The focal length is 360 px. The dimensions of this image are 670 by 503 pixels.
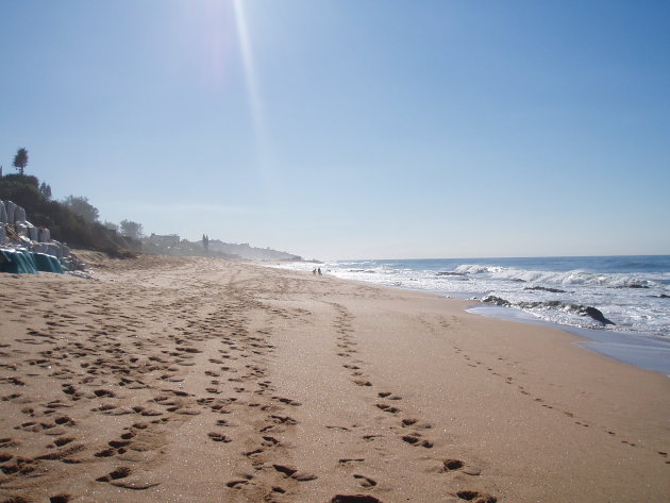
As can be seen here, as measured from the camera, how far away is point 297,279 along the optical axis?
25016mm

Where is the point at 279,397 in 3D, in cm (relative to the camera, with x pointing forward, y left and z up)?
(387, 60, -156)

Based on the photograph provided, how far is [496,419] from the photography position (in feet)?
12.2

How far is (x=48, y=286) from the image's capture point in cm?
887

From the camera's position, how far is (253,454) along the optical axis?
269 cm

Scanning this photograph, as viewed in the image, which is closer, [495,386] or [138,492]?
[138,492]

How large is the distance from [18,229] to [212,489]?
1781cm

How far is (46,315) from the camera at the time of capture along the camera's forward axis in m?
6.01

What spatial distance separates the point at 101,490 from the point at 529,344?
8.34 meters

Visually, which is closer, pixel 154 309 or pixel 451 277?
pixel 154 309

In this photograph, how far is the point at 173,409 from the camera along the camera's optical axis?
3311mm

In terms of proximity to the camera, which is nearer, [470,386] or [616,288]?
[470,386]

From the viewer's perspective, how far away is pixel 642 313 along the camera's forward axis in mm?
13562

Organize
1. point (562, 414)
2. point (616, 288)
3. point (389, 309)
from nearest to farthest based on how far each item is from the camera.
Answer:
point (562, 414)
point (389, 309)
point (616, 288)

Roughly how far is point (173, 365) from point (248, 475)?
2.57 meters

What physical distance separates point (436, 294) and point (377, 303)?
7.38 metres

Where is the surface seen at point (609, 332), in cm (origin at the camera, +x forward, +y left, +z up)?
(1052, -802, -236)

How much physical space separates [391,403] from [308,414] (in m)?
0.99

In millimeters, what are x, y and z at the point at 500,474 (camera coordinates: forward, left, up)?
(2689, -1234, -1667)

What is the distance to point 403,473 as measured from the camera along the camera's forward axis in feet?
8.52

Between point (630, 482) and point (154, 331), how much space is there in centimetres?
630

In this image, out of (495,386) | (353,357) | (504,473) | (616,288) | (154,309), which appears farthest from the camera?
(616,288)

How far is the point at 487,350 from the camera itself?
7.23m
